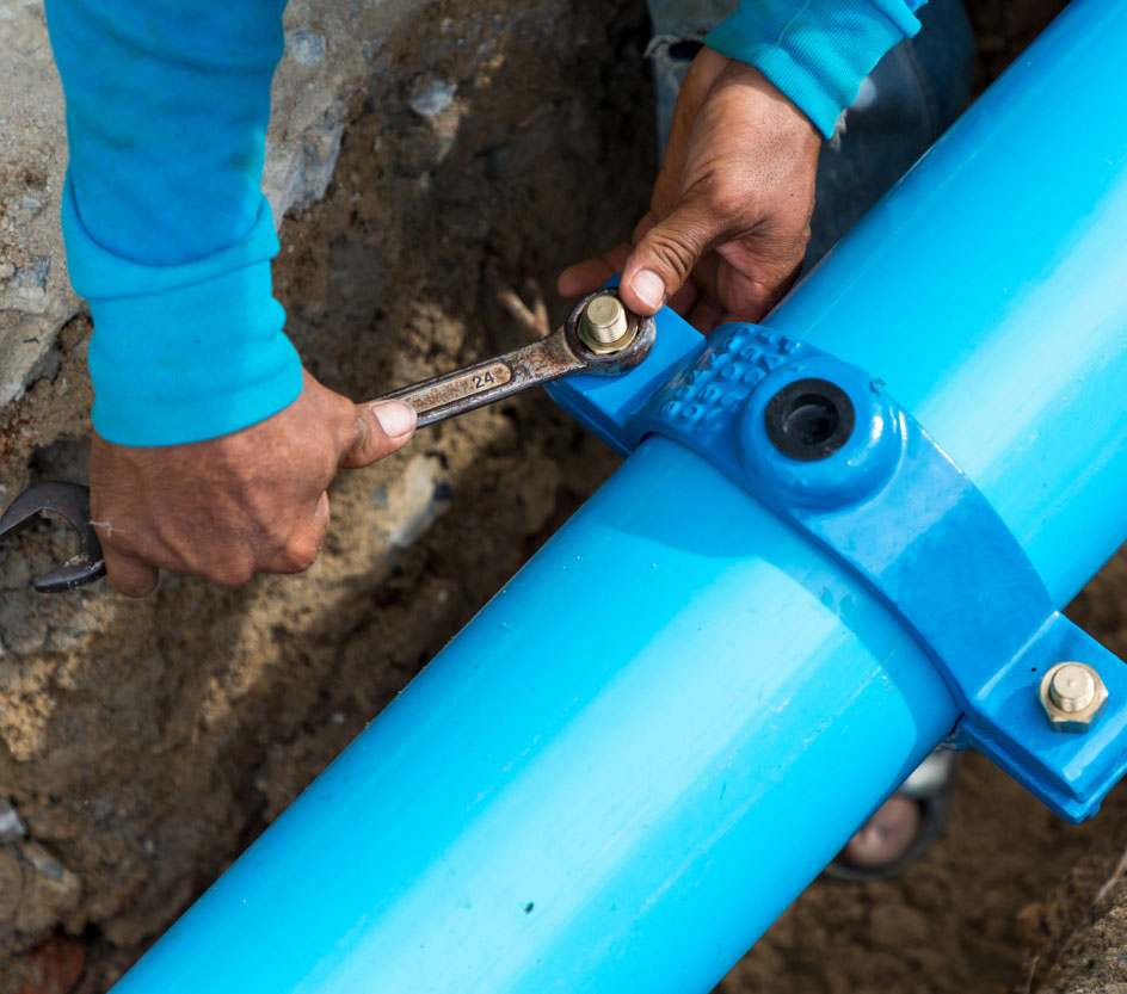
The distance of the black rubber plug seen at [810, 419] from the brass bolt seen at [1072, 696] is about 0.138 metres.
To grasp the black rubber plug, the gripper must open about 0.032 metres.
The open-end wrench seen at [540, 359] and the shirt cuff seen at [184, 338] sit about 0.150 metres from each other.
The breadth of the brass bolt seen at [1072, 696] is about 0.025 metres.
